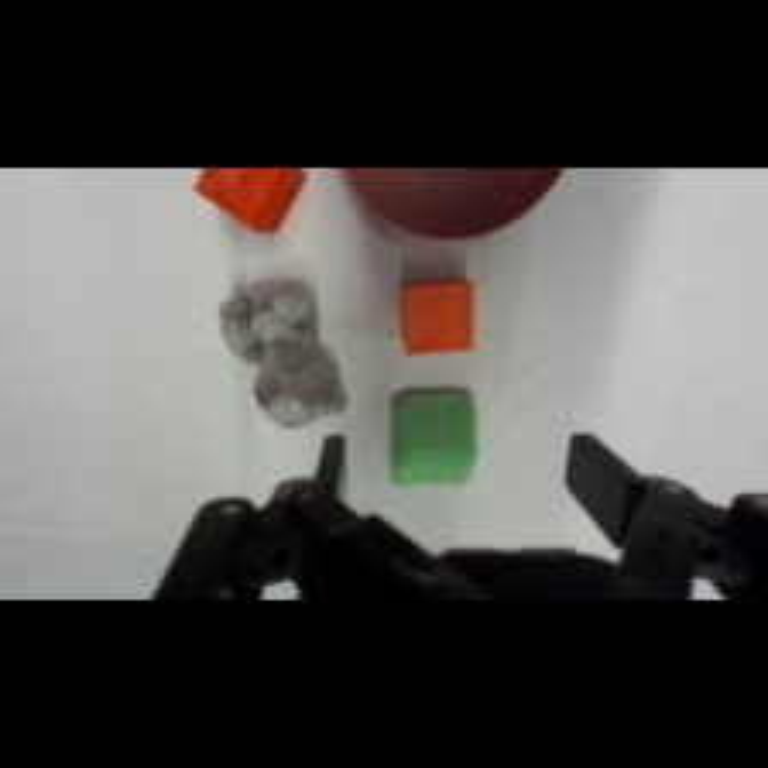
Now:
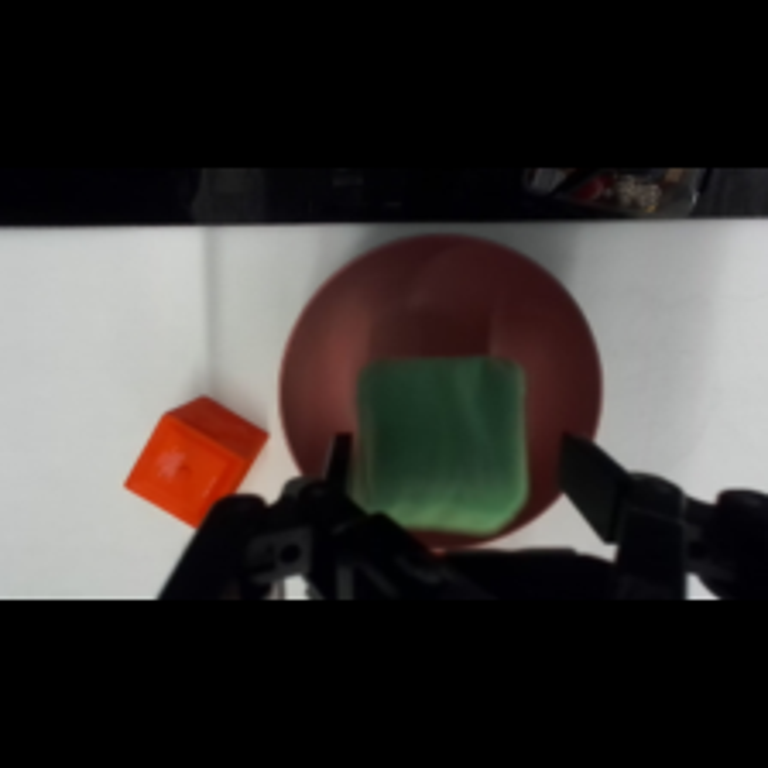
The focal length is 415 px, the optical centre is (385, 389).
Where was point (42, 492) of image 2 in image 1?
[110, 230]
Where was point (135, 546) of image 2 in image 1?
[192, 282]
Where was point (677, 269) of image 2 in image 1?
out of view
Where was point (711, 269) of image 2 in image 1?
out of view
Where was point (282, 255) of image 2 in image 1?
out of view
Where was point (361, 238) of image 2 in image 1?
out of view
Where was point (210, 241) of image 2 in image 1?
out of view
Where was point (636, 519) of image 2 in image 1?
on the gripper
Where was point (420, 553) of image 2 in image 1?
on the gripper
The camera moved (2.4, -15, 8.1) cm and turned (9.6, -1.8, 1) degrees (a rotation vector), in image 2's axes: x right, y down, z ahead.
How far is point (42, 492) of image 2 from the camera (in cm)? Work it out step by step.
Match in image 1: (110, 230)
Lens distortion: small
Without the rotation = (110, 230) rotated by (-9.6, 1.8, -1) degrees = (138, 312)
Shift in y = 312 - 492 = -180 px
Pixels from centre = 312 - 389 = -77 px
Depth = (focal length * move down - pixels from centre * move ahead) / shift = (415 * (-15) - (-77) * 8.1) / (-180) = (-6225 - (-623.7)) / (-180) = -5601.3 / (-180) = 31.1 cm
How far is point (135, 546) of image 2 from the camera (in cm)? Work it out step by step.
Match in image 1: (192, 282)
Lens distortion: small
Without the rotation = (192, 282) rotated by (-9.6, 1.8, -1) degrees = (211, 358)
Shift in y = 358 - 546 = -188 px
Pixels from centre = 358 - 389 = -31 px
Depth = (focal length * move down - pixels from centre * move ahead) / shift = (415 * (-15) - (-31) * 8.1) / (-188) = (-6225 - (-251.1)) / (-188) = -5973.9 / (-188) = 31.8 cm
